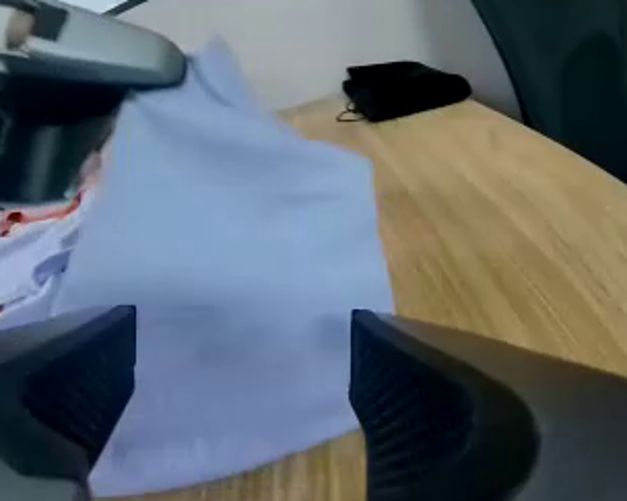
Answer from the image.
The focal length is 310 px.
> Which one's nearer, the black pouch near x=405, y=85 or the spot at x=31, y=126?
spot at x=31, y=126
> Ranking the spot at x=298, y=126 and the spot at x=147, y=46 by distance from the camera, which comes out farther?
spot at x=298, y=126
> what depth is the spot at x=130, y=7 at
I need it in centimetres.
29.8
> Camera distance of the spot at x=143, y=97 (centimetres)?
11.4
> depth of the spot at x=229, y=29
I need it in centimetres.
34.8
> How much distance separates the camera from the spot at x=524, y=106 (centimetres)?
32.2
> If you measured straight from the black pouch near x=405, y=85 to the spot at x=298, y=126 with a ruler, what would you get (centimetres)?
14.3
